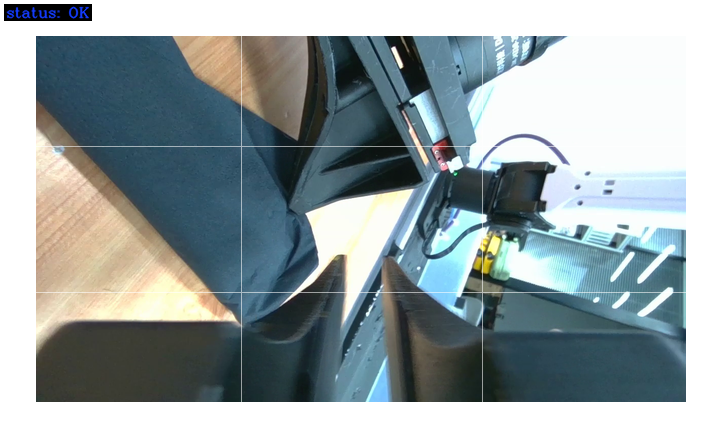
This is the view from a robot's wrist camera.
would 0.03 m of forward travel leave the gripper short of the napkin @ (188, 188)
no
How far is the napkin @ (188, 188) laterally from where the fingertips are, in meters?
left by 0.075 m
